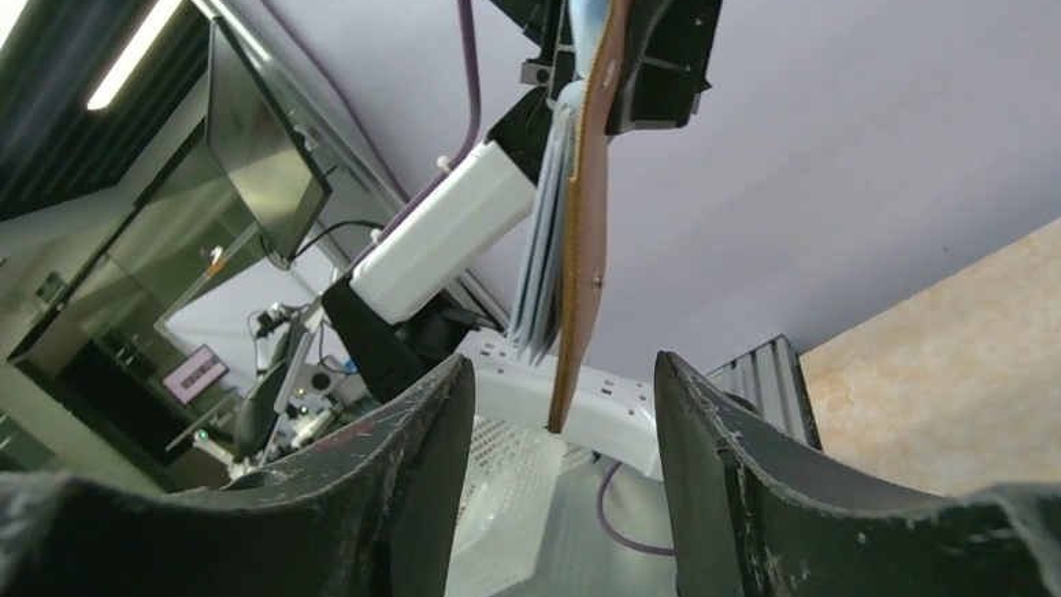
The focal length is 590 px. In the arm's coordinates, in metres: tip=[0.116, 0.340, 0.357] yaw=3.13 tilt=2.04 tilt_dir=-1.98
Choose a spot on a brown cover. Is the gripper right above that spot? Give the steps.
Brown cover: pixel (586, 222)
Where the gripper would land: below the picture
Offset right in the picture ≈ 0.026 m
Offset up in the picture ≈ -0.006 m, after correcting for the viewing angle (in raw pixels, the point is above the landing spot)
Picture right, in the arm's axes = (cos(yaw), sin(yaw)) = (cos(3.13), sin(3.13)) = (-1.000, 0.012)
Picture up, in the arm's axes = (-sin(yaw), cos(yaw)) = (-0.012, -1.000)
Move = offset right × picture right + offset up × picture up = 0.026 × (-1.000, 0.012) + (-0.006) × (-0.012, -1.000) = (-0.026, 0.006) m
Goal = tip + move = (0.116, 0.340) + (-0.026, 0.006) = (0.090, 0.346) m
Distance to move = √((-0.026)² + 0.006²) = 0.027 m
Lined up (within 0.02 m)? 0.027 ≥ 0.02, so no
